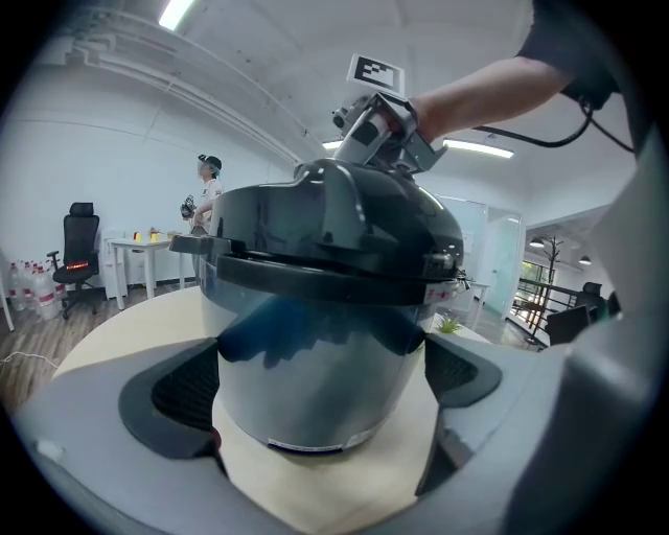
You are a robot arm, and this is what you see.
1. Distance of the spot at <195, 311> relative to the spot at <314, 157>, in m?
~5.089 m
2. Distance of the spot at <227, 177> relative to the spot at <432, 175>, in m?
~4.444 m
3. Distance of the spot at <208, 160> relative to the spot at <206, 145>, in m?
~1.295 m
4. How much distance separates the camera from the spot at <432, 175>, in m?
~3.057 m
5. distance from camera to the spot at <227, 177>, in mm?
~2448 mm
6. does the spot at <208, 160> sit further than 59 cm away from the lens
yes
